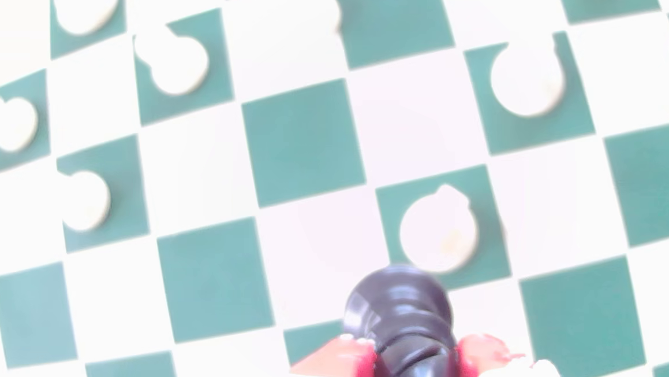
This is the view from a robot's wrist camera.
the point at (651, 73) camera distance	22 cm
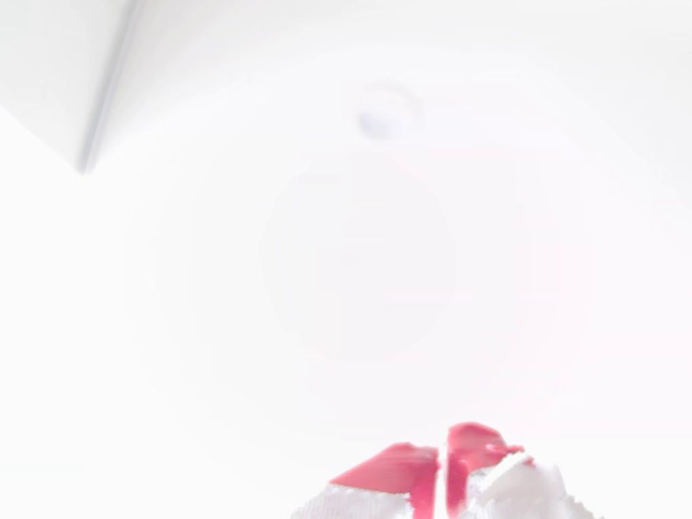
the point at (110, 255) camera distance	20 cm
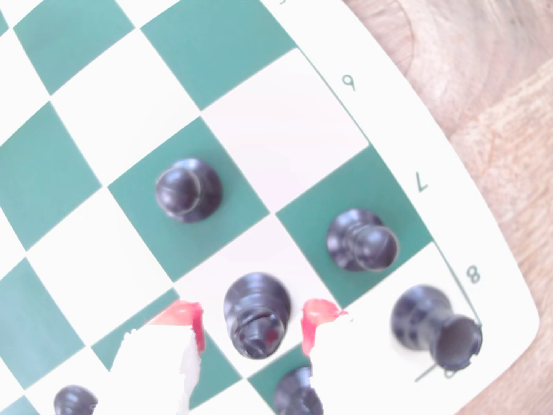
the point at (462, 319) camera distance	11 cm
